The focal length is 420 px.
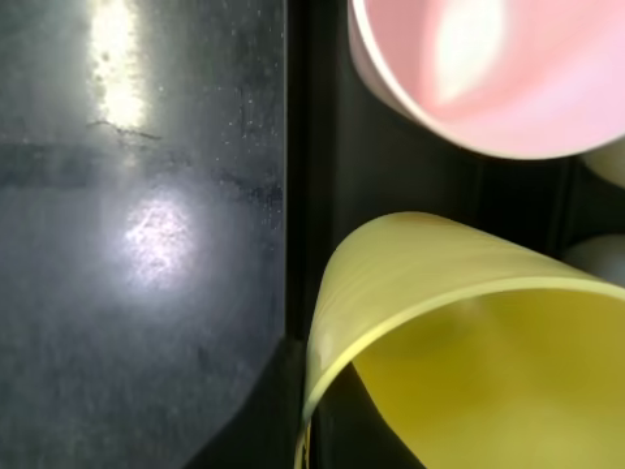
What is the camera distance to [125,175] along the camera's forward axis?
17.1 centimetres

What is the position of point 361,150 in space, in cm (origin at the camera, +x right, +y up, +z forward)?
(2.0, 3.4, 17.4)

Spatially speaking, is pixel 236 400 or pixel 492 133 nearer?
pixel 492 133

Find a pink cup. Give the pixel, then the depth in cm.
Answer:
(503, 65), 16.2 cm

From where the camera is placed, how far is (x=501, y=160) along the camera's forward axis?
17.8cm

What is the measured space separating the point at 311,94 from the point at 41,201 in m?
0.122

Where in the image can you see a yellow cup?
[503,352]

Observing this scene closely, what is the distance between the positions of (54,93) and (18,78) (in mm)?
14

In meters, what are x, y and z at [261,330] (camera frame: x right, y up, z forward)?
(-0.024, -0.044, 0.192)

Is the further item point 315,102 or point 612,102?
point 315,102

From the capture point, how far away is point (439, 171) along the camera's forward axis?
178mm

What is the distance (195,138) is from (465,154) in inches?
4.34

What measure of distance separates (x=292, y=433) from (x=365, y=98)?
0.137 m

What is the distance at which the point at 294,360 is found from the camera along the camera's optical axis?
0.294ft

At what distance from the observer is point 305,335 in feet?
0.628

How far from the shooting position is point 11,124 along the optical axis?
0.535 ft

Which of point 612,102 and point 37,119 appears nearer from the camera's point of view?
point 612,102

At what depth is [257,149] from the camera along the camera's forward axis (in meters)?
0.172

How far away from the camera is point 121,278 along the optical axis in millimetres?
181
